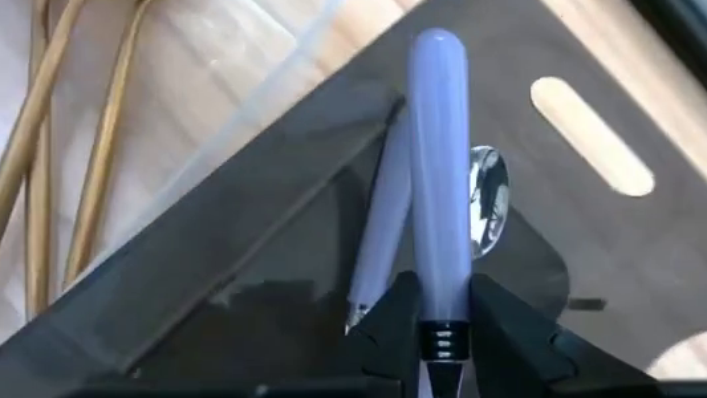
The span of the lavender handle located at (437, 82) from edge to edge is 0.013 metres.
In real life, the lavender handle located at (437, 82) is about 0.073 metres long.
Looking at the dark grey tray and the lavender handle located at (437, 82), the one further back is the dark grey tray.
